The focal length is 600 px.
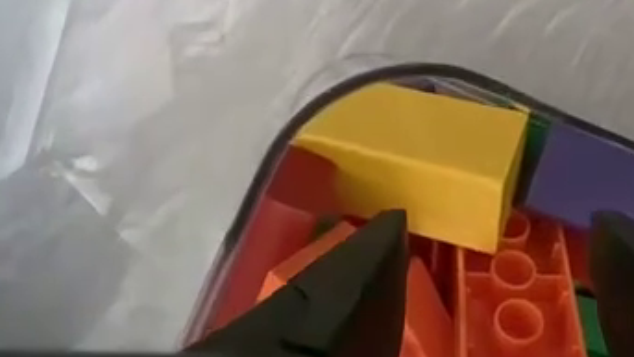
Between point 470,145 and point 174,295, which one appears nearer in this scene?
point 470,145

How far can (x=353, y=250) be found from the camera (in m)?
0.09

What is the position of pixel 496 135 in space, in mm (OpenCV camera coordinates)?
(48, -11, 155)

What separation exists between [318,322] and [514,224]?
11.4 centimetres

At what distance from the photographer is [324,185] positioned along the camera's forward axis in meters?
0.16

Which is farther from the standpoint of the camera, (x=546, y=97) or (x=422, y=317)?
(x=546, y=97)

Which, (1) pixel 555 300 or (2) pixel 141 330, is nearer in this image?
(1) pixel 555 300

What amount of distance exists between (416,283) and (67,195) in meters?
0.12

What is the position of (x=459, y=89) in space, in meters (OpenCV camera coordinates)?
(0.051, -0.032, 0.209)

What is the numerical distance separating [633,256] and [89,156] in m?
0.18

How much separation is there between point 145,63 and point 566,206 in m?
0.14

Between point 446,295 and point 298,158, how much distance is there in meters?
0.06

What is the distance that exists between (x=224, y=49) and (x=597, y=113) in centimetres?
13.9

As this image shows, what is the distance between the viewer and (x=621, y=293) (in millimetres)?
81

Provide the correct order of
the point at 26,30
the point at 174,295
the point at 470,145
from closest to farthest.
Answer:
1. the point at 470,145
2. the point at 26,30
3. the point at 174,295

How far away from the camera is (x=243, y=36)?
7.94 inches

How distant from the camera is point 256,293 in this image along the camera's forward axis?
0.504 feet

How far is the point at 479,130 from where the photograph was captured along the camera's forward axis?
6.18 inches

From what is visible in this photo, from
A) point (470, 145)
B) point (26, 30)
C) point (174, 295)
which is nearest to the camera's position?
point (470, 145)

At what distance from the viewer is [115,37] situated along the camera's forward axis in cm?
20.1

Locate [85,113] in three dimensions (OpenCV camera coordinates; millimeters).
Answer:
(-73, -21, 208)

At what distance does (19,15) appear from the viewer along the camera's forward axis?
7.79 inches

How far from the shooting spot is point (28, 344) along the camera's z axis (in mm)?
233
